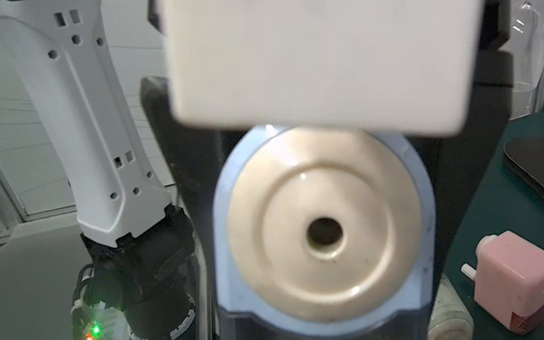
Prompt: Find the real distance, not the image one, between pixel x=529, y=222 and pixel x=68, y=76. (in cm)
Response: 57.4

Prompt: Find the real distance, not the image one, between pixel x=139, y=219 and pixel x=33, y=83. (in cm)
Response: 12.2

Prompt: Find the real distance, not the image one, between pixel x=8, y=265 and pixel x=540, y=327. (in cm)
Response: 68.9

